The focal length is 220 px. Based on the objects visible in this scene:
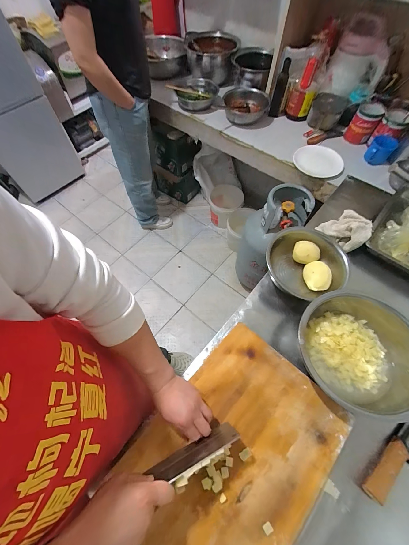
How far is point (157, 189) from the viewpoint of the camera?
1.785m

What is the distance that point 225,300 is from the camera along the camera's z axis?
1.467 meters

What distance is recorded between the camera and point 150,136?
1454 mm

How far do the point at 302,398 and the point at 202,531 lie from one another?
30.5 cm

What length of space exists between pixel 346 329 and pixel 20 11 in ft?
7.622

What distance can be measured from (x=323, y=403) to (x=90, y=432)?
46.8cm

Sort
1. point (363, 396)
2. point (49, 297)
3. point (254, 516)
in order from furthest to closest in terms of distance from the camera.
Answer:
point (363, 396) → point (254, 516) → point (49, 297)

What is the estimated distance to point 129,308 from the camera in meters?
0.355

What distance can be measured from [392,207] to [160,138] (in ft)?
4.329

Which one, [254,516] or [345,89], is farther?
[345,89]

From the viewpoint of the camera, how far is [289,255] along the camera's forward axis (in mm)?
696

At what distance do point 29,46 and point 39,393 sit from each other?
233.9cm

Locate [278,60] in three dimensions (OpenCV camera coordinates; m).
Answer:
(0.349, -1.019, 1.124)

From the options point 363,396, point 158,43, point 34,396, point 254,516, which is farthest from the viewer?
point 158,43

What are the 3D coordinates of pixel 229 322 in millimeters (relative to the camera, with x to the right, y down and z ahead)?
(66, 139, 616)

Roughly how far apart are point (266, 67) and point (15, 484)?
5.248ft

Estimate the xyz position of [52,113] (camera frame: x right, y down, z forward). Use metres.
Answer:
(-1.135, -1.176, 1.647)

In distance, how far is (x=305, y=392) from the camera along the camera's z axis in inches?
19.78

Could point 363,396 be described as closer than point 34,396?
No

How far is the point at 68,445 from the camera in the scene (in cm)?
25.9

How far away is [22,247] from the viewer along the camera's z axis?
0.724 ft

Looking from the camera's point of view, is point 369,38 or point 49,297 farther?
point 369,38

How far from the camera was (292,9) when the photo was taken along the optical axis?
0.927m
